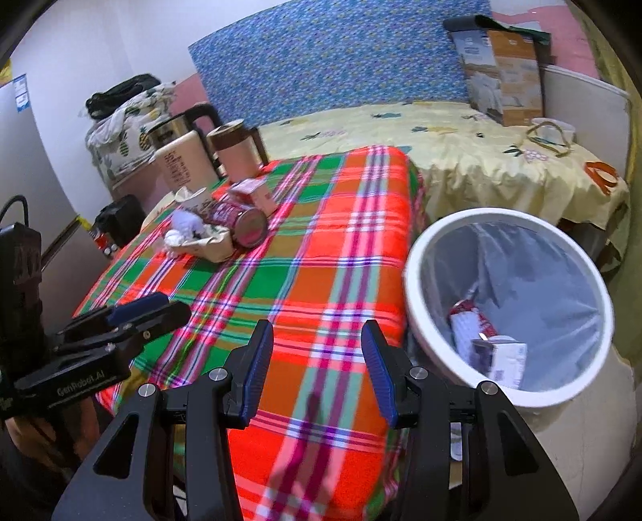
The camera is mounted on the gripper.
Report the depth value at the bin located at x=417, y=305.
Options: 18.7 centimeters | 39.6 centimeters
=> 18.7 centimeters
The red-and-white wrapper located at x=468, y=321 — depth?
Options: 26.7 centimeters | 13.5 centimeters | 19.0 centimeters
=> 26.7 centimeters
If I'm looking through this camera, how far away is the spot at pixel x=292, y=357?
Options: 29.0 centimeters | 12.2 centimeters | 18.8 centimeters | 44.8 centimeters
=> 18.8 centimeters
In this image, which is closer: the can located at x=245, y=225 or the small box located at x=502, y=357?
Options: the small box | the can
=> the small box
